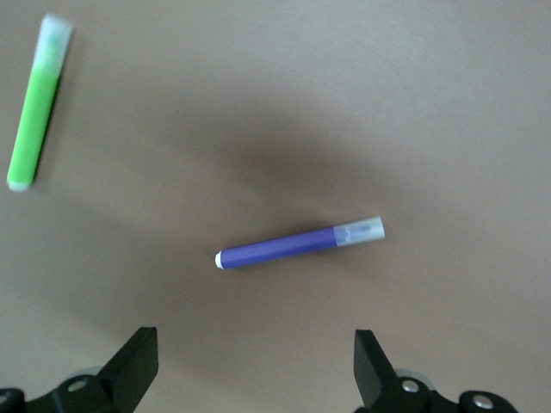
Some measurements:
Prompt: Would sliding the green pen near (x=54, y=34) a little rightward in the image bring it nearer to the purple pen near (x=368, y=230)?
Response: yes

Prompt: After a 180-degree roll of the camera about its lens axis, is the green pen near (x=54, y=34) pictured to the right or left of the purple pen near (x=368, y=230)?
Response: right

